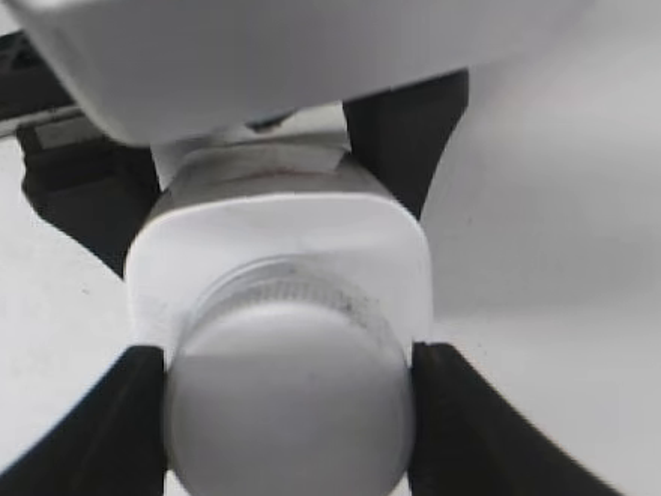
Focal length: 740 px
Tell me the distance between pixel (202, 38) and the round white cap located at (287, 418). -> 5.5 centimetres
Estimate how far from the lens pixel (643, 89) is. -> 22.8 centimetres
From the camera, how far is pixel (588, 211)? -> 23.5 centimetres
Which one is farther, camera-wise: pixel (464, 166) or the round white cap located at (287, 418)? -> pixel (464, 166)
Report the depth value at pixel (395, 191). -> 17.7 centimetres
Which lies at the greater depth: pixel (391, 292) or pixel (499, 39)? -> pixel (391, 292)
